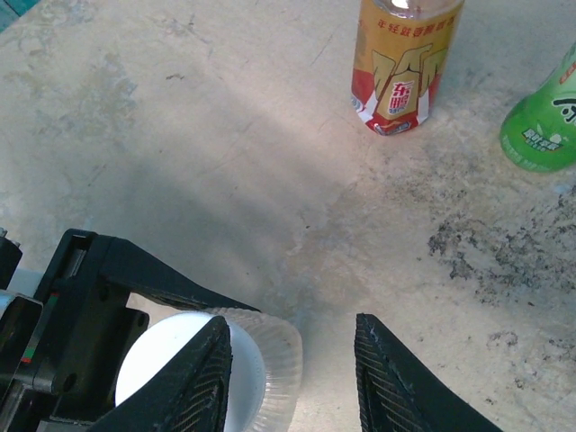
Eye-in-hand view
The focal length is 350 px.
**From the camera's view, to which side is the taller bottle at (405, 35) displaced from the gripper, left or right? Return JSON.**
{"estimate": "right"}

**Suppose I rotate this shot 90° clockwise to make it portrait. Will the taller bottle at (405, 35) sit higher or lower in the frame than the green bottle at (538, 130)? Return JSON.**
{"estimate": "higher"}

**Which of the green bottle at (538, 130) or the taller bottle at (405, 35) survives longer if the picture is cropped upward from its bottom? Return JSON.**
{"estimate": "the taller bottle"}

**Turning the image 90 degrees counterclockwise, in which half would the green bottle at (538, 130) land, bottom or top? Return JSON.**
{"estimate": "top"}

**Reading the picture as a north-up map, is the taller bottle at (405, 35) further north than the green bottle at (538, 130)? Return JSON.**
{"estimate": "yes"}

